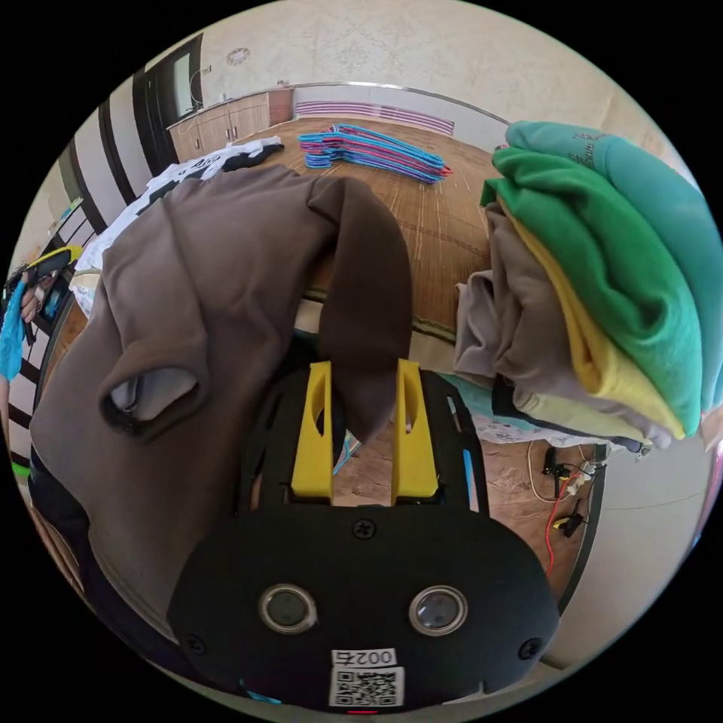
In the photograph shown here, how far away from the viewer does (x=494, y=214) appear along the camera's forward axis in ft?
0.537

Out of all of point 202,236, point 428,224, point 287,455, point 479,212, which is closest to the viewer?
point 287,455

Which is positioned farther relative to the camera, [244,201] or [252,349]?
[244,201]

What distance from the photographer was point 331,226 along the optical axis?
21.7 cm

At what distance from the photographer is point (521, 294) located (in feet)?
0.308

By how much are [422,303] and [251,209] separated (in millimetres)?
266

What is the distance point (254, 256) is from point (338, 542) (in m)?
0.244

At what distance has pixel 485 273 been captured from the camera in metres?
0.191

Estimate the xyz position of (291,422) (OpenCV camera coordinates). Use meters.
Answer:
(-0.029, 0.022, 0.079)

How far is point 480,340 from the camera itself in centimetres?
18.8

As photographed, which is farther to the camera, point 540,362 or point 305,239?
point 305,239

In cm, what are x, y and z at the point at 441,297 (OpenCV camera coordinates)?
(9.5, -8.5, 24.1)

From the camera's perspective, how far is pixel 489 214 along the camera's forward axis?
17.0cm

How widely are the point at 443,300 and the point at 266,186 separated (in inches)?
13.75

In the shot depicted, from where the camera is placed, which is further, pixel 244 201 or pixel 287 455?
pixel 244 201

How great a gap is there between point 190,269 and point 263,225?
4.05 inches

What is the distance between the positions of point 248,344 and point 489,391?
10.15 inches

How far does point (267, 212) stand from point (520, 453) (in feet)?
3.821

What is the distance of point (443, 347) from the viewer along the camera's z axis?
0.220 metres

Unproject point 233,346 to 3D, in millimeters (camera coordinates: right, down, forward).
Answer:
(-110, -18, 158)

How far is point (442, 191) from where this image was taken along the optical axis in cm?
38.7

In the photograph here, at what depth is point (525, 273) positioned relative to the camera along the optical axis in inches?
3.94

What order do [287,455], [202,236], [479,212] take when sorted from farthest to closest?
[479,212] > [202,236] > [287,455]
